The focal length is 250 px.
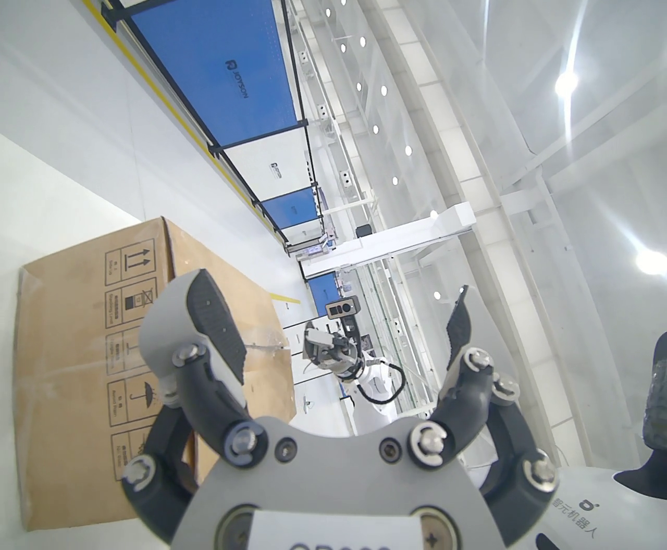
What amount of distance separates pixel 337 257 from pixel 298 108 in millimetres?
3814

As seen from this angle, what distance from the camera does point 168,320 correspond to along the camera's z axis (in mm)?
80

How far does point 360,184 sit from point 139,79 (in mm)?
6295

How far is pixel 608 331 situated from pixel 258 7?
20.141 ft

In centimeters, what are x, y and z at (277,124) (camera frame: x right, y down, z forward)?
(-65.6, -163.6, 263.6)

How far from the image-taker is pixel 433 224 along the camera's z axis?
18.482 feet

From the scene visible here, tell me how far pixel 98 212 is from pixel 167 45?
224.7 cm

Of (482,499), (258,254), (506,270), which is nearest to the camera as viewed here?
(482,499)

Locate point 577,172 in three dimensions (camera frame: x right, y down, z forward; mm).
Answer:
(3613, -1560, 3510)

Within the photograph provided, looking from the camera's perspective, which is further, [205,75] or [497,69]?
[497,69]

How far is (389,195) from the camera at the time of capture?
7.217 m

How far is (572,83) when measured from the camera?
3.057 meters

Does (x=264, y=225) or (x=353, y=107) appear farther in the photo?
(x=353, y=107)

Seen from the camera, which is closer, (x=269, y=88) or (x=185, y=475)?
(x=185, y=475)

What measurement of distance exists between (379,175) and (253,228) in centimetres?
497.4

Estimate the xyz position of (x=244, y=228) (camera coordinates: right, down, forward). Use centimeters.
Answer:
(-117.6, -59.3, 309.6)

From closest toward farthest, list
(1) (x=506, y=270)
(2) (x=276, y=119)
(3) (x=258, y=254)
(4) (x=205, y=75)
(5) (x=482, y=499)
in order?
(5) (x=482, y=499) → (4) (x=205, y=75) → (2) (x=276, y=119) → (3) (x=258, y=254) → (1) (x=506, y=270)

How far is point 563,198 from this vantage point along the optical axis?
3884mm

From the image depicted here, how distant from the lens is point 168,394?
7.8cm

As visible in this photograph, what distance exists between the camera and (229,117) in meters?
2.380

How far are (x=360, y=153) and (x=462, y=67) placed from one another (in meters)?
3.177

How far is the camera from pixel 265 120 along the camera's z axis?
100.19 inches

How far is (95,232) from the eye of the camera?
32.7 centimetres
